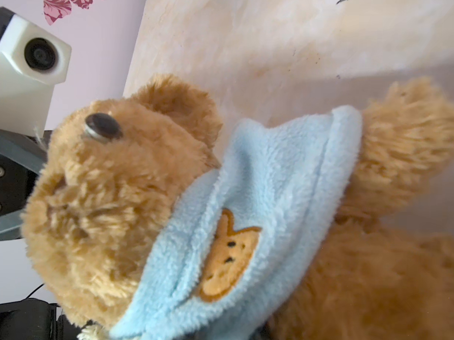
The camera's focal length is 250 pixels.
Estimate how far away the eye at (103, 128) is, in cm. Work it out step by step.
Physical size: about 1.1 cm
Endpoints: (103, 113), (104, 142)
Apparent size = sqrt((104 - 103)^2 + (142 - 113)^2) = 29 px
Distance = focal length * physical size / apparent size = 250 * 1.1 / 29 = 9.5 cm
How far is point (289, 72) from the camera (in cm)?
21.4
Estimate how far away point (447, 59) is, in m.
0.132
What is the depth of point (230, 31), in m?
0.295
